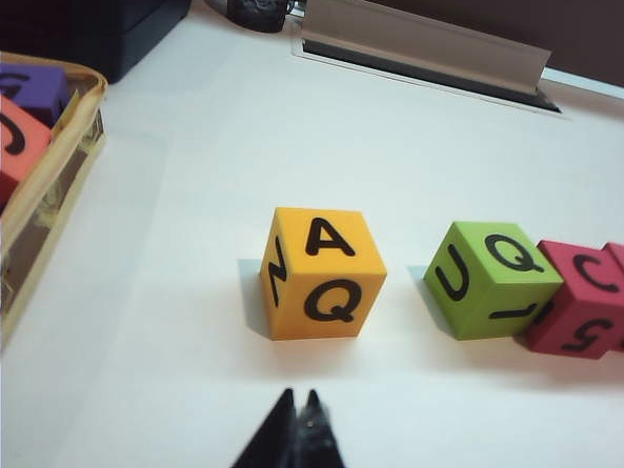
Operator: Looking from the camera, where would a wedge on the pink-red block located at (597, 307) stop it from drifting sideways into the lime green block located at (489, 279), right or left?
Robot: left
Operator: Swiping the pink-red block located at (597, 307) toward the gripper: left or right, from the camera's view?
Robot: left
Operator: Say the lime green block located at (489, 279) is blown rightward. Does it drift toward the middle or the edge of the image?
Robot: the edge
